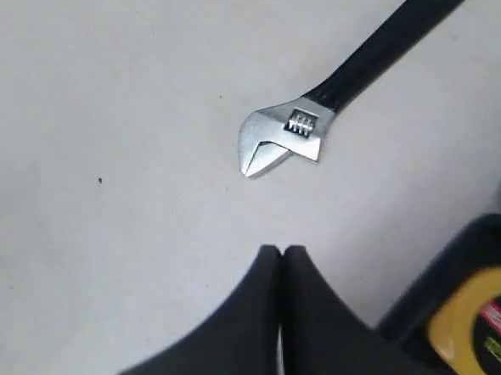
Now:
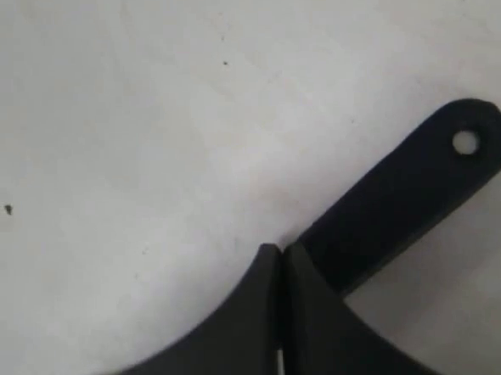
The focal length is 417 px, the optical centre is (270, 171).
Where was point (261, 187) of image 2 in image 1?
[220, 167]
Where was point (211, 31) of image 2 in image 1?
[192, 94]
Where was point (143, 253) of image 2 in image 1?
[160, 206]
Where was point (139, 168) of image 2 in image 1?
[157, 163]
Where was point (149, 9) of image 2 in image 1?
[162, 86]
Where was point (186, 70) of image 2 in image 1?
[180, 114]
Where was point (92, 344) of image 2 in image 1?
[132, 257]
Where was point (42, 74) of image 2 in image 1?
[106, 120]
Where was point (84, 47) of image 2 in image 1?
[128, 106]
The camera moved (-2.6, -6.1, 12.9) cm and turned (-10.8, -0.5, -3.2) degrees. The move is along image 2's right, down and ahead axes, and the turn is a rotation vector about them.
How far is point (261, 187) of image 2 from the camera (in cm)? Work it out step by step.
In image 1: (220, 167)
Lens distortion: small
With the camera's turn undone = (220, 167) rotated by (10.8, 0.5, 3.2) degrees = (225, 85)
Shift in y = 85 - 187 = -102 px
Pixels from centre = 85 - 171 = -86 px
Depth = (focal length * move down - pixels from centre * move ahead) / shift = (417 * (-6.1) - (-86) * 12.9) / (-102) = (-2543.7 - (-1109.4)) / (-102) = -1434.3 / (-102) = 14.1 cm
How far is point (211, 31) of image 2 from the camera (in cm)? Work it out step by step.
In image 1: (192, 94)
Lens distortion: small
With the camera's turn undone = (192, 94) rotated by (10.8, 0.5, 3.2) degrees = (198, 4)
Shift in y = 4 - 31 = -27 px
Pixels from centre = 4 - 171 = -167 px
Depth = (focal length * move down - pixels from centre * move ahead) / shift = (417 * (-6.1) - (-167) * 12.9) / (-27) = (-2543.7 - (-2154.3)) / (-27) = -389.4 / (-27) = 14.4 cm
